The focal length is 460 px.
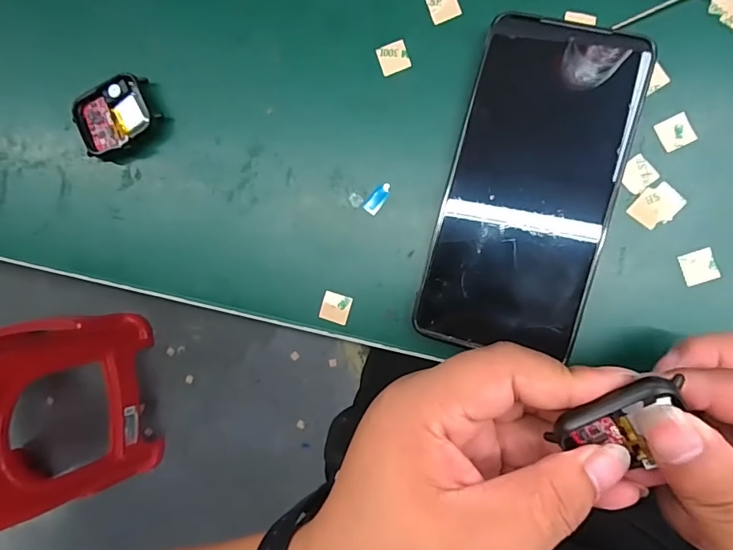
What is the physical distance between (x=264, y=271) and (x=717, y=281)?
230 millimetres

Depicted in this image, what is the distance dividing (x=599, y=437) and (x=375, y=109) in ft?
0.612

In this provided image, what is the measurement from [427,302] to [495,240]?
1.77 inches

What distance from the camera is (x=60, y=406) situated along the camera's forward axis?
1.068 meters

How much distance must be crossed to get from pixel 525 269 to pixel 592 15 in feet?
0.437

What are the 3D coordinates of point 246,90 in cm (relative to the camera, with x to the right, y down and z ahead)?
(-6.7, -10.3, 25.6)

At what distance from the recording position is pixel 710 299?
0.735 feet

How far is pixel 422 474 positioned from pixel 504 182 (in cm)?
14.3

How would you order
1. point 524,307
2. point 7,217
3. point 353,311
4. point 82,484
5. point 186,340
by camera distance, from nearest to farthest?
point 524,307, point 353,311, point 7,217, point 82,484, point 186,340

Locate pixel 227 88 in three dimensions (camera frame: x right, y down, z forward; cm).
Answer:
(-7.7, -10.4, 25.7)

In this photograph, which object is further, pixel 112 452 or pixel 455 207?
pixel 112 452

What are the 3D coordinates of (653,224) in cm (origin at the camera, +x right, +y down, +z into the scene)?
(14.1, -2.5, 22.6)

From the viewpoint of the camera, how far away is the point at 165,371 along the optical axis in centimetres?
100.9

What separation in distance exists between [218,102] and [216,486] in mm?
1006

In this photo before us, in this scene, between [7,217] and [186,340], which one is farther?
[186,340]

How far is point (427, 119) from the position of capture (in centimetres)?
24.4

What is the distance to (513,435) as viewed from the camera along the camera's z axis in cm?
19.0

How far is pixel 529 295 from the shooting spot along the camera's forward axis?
22.5 centimetres

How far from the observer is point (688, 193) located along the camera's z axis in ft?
0.741

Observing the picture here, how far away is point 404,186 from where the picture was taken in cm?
24.5

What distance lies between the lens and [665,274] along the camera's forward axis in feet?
0.746

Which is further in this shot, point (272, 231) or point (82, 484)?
point (82, 484)

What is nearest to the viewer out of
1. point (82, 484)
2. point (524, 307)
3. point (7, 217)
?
point (524, 307)
